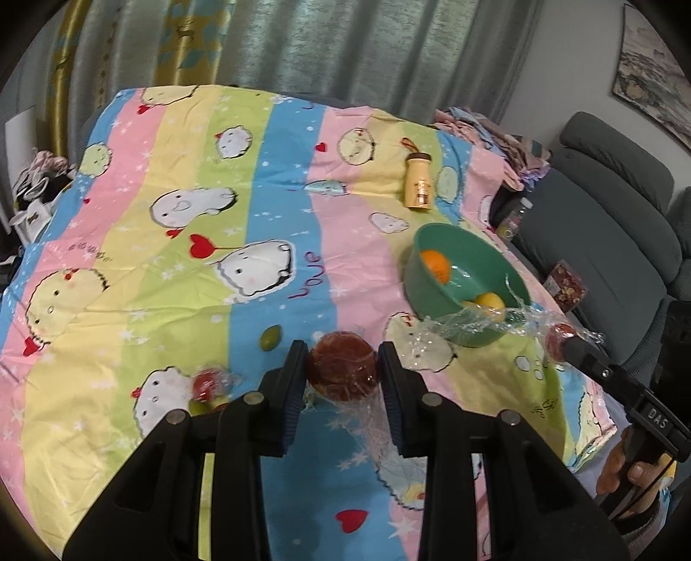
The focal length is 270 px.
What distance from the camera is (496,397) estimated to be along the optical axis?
0.274 m

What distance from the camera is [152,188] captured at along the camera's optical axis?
1.329 ft

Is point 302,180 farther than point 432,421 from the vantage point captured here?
Yes

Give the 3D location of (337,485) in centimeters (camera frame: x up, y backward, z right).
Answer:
(-16.8, -17.1, -0.8)

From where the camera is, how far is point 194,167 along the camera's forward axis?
1.508 ft

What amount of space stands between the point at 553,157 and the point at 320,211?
41.01 inches

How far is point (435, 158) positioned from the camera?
2.113 ft

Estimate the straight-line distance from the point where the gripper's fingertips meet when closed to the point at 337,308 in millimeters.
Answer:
181

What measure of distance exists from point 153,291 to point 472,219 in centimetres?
83.3

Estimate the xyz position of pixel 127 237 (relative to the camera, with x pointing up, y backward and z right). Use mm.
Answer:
(68, -298, -336)

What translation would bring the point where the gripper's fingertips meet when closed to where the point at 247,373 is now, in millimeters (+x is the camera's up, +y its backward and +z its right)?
(-54, -104, -96)

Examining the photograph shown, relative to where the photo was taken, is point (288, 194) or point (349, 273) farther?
point (288, 194)

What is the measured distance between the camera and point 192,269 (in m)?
0.296

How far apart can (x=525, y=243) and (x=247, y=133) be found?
0.858 m

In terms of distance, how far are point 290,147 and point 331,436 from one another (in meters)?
0.545

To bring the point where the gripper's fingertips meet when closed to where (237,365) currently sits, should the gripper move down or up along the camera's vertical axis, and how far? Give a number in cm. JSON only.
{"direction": "down", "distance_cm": 4.7}

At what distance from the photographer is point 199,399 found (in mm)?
185

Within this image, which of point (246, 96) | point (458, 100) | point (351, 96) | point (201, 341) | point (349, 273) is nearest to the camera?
point (201, 341)

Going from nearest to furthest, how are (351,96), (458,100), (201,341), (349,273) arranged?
(201,341) < (349,273) < (351,96) < (458,100)

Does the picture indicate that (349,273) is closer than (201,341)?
No

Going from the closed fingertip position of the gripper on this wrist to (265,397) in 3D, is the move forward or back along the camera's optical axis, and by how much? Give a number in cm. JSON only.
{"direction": "back", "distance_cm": 5.2}

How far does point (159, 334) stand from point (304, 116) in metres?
0.532

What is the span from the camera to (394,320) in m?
0.319

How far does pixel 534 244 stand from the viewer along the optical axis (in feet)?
2.262

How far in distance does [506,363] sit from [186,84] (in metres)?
1.155

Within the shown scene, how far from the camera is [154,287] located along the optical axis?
25.3 cm

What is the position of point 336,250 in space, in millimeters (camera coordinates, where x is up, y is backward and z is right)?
(50, -413, -16)
